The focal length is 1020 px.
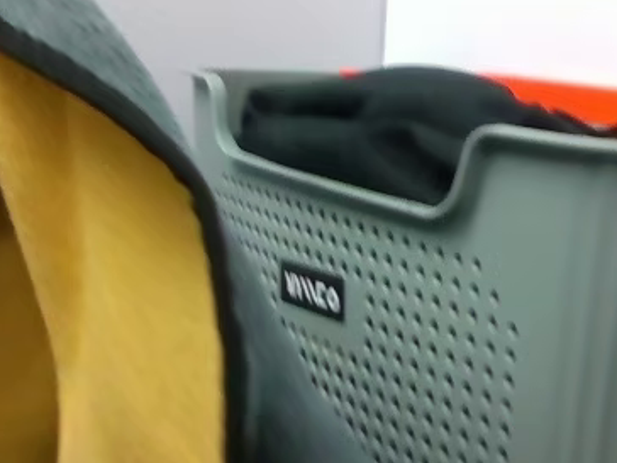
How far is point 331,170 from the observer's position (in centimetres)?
47.3

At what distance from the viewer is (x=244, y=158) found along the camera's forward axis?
534 millimetres

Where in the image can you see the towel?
[104, 384]

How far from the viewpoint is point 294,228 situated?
0.506m

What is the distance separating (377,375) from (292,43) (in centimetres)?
42.2

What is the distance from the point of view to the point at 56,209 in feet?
0.882

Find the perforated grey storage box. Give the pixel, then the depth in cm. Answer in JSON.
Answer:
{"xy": [560, 365], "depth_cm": 38.1}

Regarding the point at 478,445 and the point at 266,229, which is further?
the point at 266,229

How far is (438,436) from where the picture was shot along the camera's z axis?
43.4 cm

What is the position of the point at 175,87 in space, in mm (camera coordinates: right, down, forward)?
(-101, -109, 792)

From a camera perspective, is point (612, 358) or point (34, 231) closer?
point (34, 231)

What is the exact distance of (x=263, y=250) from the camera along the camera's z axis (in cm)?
53.6

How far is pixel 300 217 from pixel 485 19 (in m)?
0.327

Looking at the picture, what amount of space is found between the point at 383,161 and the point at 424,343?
8.0 centimetres

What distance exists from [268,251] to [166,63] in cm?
30.0

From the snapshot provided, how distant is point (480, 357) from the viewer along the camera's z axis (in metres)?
0.409

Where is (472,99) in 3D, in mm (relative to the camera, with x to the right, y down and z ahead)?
(74, -59, 463)

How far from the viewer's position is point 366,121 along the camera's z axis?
473 mm

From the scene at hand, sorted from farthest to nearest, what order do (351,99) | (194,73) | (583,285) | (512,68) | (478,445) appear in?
(512,68) > (194,73) > (351,99) > (478,445) > (583,285)
